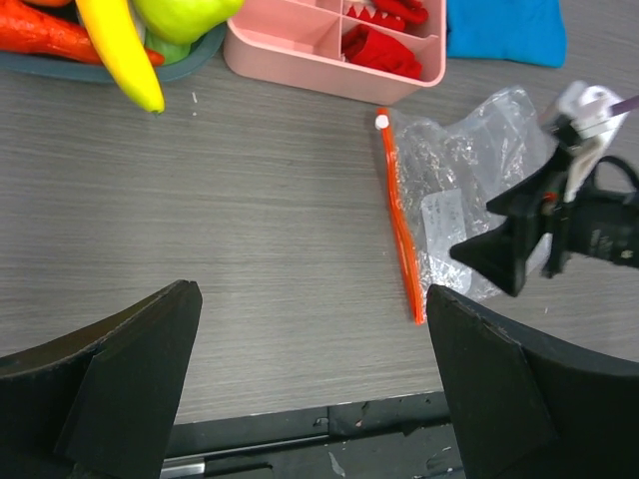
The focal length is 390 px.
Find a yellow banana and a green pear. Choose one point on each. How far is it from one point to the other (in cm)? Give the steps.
Yellow banana: at (107, 19), depth ≈ 27.5 cm
Green pear: at (178, 20), depth ≈ 30.8 cm
Difference in the image plane ≈ 4.2 cm
Depth difference = 30.8 − 27.5 = 3.3 cm
Straight-line distance = √(difference in the image plane² + depth difference²) = √(4.2² + 3.3²) = 5.3 cm
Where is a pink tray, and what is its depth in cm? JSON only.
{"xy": [303, 40], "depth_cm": 44.5}
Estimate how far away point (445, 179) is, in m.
0.516
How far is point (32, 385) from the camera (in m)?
0.062
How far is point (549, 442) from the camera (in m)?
0.071
